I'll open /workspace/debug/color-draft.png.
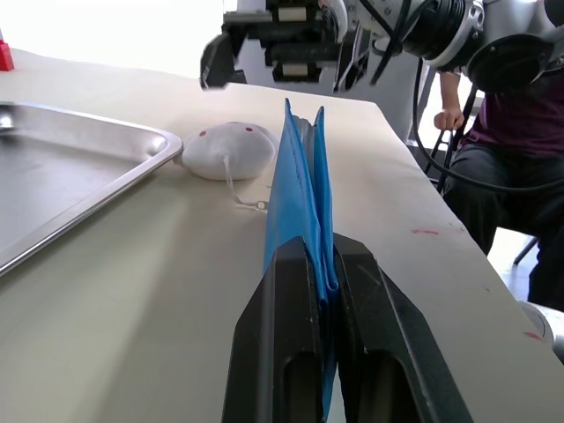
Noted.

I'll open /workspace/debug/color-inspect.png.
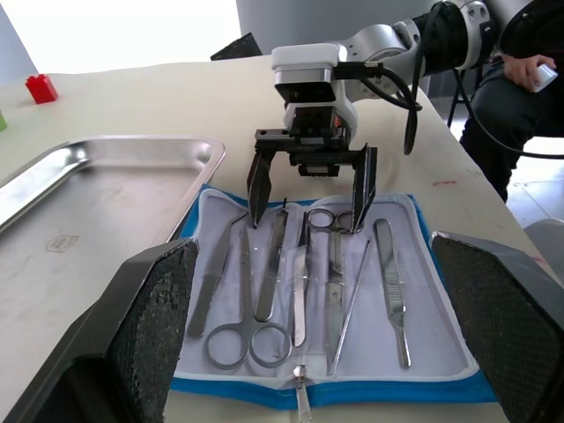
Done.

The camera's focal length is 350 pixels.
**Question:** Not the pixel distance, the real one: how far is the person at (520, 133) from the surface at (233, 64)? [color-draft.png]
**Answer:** I get 1038 mm.

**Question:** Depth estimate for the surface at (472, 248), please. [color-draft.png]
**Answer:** About 251 mm from the camera.

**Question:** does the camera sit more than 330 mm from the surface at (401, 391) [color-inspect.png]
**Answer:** Nope.

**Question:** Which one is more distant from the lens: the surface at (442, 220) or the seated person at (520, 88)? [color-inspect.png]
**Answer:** I think the seated person at (520, 88).

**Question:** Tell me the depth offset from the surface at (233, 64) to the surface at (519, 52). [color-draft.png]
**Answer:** Around 49 mm deeper.

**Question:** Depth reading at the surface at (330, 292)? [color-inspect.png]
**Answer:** Close to 215 mm.

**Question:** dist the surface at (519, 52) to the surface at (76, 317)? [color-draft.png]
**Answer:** About 375 mm, straight-line.

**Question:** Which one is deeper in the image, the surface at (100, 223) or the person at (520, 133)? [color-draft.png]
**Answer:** That's the person at (520, 133).

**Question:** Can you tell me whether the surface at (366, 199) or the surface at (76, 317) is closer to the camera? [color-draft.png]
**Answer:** Going with the surface at (76, 317).

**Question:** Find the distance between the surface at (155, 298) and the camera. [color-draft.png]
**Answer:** 168 mm or so.

